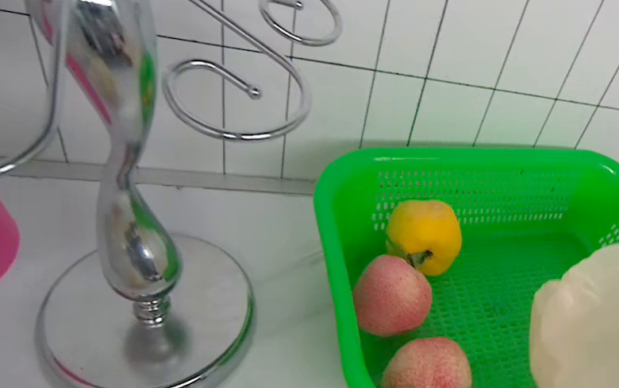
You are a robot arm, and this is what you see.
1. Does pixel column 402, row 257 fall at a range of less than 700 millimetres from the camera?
yes
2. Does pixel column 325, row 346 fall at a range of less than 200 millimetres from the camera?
no
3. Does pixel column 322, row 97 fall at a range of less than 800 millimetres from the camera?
yes
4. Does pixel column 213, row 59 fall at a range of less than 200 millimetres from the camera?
no
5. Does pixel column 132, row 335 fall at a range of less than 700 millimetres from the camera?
yes
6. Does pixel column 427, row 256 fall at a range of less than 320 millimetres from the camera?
no
